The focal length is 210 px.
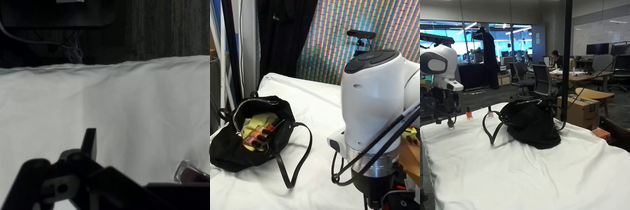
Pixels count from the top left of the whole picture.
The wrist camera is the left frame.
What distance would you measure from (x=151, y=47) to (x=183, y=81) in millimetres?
970

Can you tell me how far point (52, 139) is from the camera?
0.249m

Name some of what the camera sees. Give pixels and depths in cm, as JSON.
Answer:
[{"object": "white-covered table", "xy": [42, 111], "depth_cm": 24.8}, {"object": "dark red bottle", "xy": [193, 175], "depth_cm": 22.8}]

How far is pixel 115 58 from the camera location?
115.0cm

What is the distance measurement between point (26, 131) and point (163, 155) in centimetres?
16.2

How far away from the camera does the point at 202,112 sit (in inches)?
10.04

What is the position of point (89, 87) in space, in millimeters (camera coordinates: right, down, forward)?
(-18, -20, 249)

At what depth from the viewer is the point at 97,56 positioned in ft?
3.750

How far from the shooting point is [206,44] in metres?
1.178

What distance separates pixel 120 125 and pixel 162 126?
51 millimetres

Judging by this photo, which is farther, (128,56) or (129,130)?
(128,56)

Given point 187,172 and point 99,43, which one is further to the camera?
point 99,43

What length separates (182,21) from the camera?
117.2 centimetres

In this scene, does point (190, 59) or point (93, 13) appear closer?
point (190, 59)

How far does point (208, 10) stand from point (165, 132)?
119.0cm

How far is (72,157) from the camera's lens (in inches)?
4.50

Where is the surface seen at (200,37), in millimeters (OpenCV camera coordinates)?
(535, -376, 1176)

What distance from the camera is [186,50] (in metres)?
1.174
